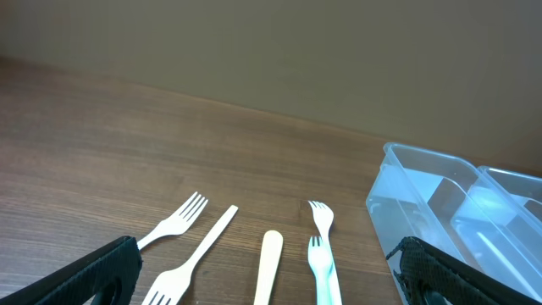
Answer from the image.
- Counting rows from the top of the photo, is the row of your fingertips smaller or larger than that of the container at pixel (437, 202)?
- Larger.
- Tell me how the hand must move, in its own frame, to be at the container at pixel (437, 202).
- Right by 9.9 inches, down by 6.9 inches, forward by 10.6 inches.
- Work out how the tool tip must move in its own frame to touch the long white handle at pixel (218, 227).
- Left by 2.3 inches, down by 5.6 inches, forward by 6.8 inches.
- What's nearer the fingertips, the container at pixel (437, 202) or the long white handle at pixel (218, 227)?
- The long white handle.
